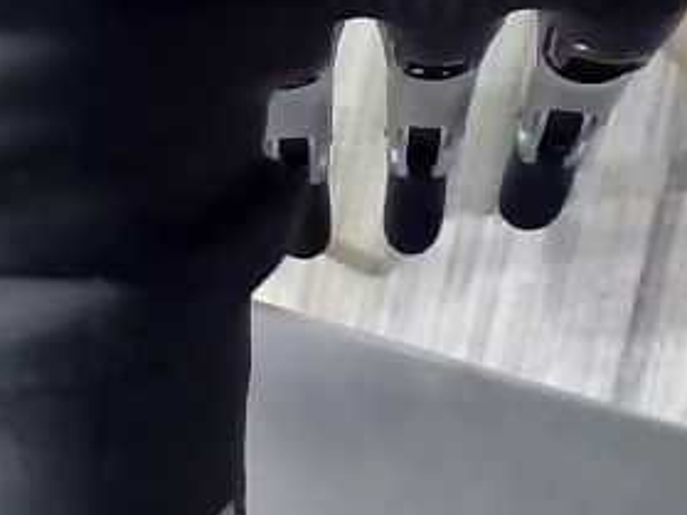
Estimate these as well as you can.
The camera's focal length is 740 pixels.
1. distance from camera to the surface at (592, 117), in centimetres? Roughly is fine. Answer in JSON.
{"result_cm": 15}
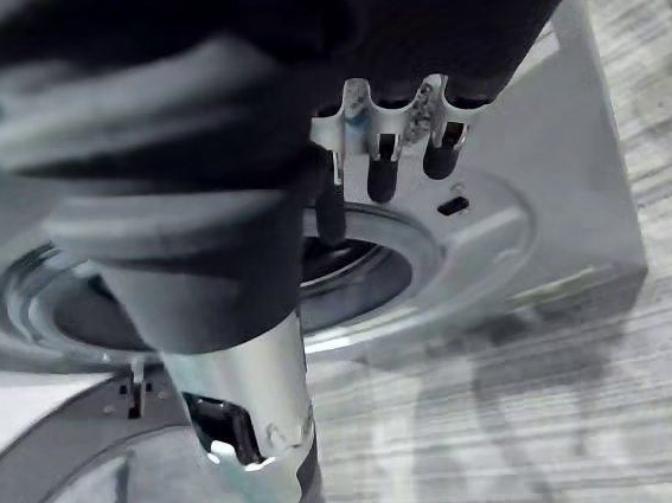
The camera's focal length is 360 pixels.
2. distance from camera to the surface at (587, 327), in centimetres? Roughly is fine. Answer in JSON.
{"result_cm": 53}
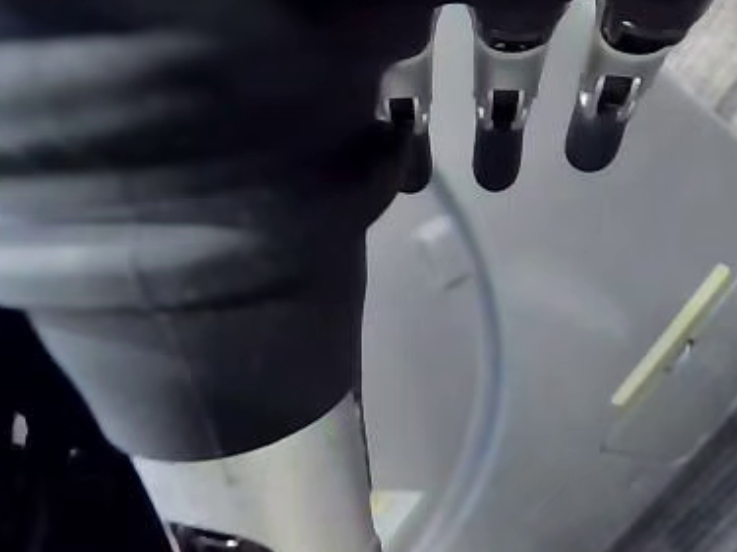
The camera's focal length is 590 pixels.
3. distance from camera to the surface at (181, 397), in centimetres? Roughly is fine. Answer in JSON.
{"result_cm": 7}
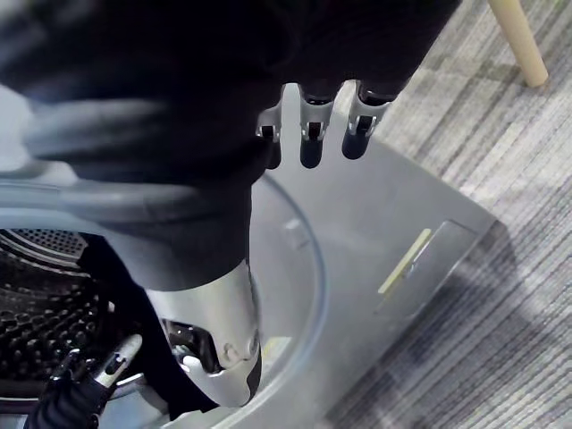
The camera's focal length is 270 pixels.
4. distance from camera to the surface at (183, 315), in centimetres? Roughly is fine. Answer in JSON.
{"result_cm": 7}
